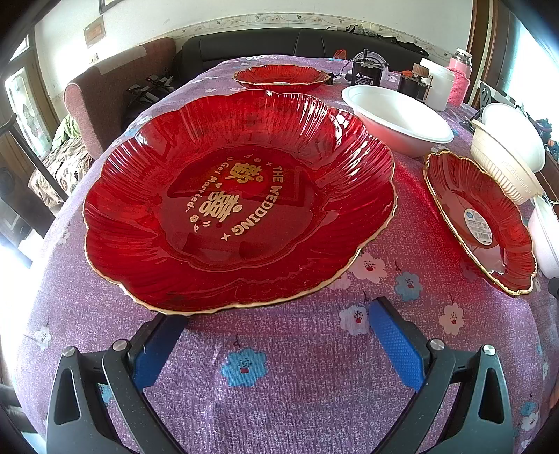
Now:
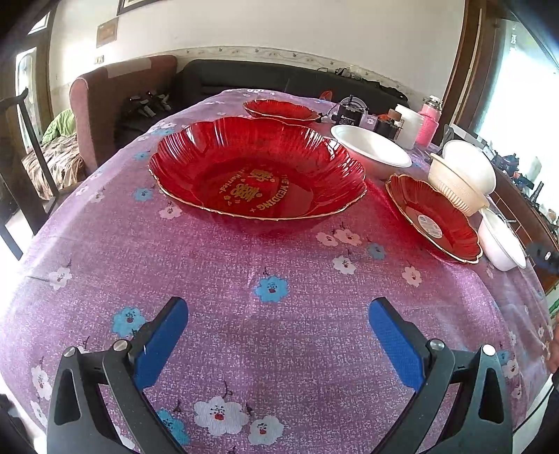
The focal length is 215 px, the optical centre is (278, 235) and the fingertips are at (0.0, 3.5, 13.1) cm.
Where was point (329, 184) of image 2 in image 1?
[340, 181]
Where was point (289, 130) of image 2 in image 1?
[283, 102]
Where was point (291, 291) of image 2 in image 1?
[271, 370]
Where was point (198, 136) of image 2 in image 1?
[154, 136]
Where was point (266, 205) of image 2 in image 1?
[245, 226]
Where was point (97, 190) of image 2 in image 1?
[64, 226]
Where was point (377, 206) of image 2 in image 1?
[412, 202]
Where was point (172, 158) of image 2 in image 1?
[119, 176]
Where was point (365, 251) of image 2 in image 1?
[391, 292]
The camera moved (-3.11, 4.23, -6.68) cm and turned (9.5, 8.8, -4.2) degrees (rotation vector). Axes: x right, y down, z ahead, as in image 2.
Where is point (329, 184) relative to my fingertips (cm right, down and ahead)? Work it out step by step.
In image 1: (340, 181)
Lens distortion: small
With the camera's turn undone = (340, 181) rotated by (-9.5, -8.8, 4.2) degrees = (307, 222)
Shift in y = 222 - 184 = 38 px
Pixels from centre = 222 - 235 = -13 px
Depth = (focal length · move down - pixels from centre · move ahead) / shift = (215 · 4.23 - (-13) · (-6.68)) / 38 = (909.45 - 86.84) / 38 = 822.61 / 38 = 21.6 cm
Right of the camera ≈ 5.4 cm
Down from the camera ≈ -5.3 cm
Offset = (right, down, depth) - fingertips = (5.4, -5.3, 21.6) - (0.0, 3.5, 13.1) = (5.4, -8.8, 8.5) cm
Would closing now pinch that exact spot? no
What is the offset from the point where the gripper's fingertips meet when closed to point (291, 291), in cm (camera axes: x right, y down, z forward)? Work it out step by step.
In image 1: (271, 370)
Lens distortion: too large to triangulate
Estimated depth ≈ 14.5 cm
Right of the camera = (x - centre x) · depth / focal length = (291 - 278) · 14.5 / 215 = 0.9 cm
Down from the camera = (y - centre y) · depth / focal length = (291 - 235) · 14.5 / 215 = 3.8 cm
Offset = (right, down, depth) - fingertips = (0.9, 3.8, 14.5) - (0.0, 3.5, 13.1) = (0.9, 0.3, 1.4) cm
Would closing now pinch that exact spot? maybe
